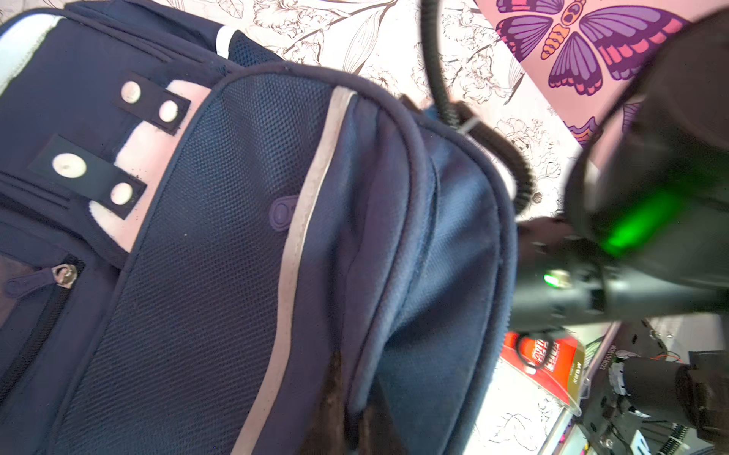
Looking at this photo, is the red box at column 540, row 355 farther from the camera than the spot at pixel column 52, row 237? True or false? True
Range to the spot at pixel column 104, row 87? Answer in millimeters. About 183 mm
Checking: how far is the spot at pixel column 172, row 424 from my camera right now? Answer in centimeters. About 11.5 cm
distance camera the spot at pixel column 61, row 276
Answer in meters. About 0.153 m
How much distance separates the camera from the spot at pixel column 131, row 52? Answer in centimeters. About 18.7 cm
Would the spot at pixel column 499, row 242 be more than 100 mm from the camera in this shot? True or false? False
